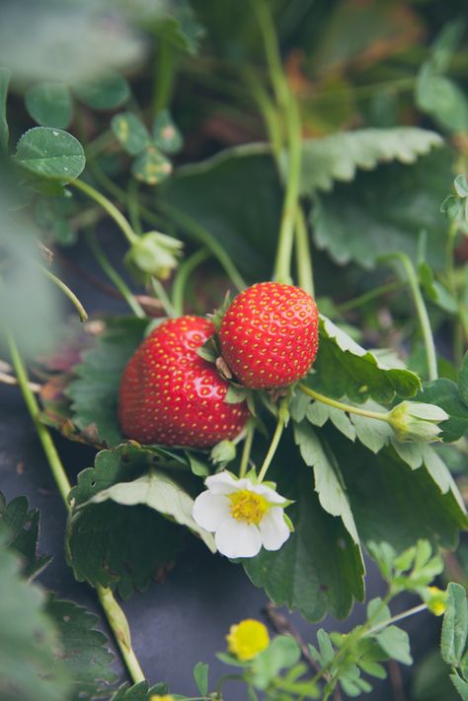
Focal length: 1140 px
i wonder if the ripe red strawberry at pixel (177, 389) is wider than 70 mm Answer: no
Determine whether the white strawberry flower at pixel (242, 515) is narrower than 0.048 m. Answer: yes
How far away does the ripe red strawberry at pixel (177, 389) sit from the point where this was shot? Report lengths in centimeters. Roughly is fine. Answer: 31 cm
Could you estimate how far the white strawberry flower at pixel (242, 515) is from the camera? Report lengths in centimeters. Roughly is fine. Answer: 29 cm
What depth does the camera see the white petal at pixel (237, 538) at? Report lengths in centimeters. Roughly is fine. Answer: 29 cm
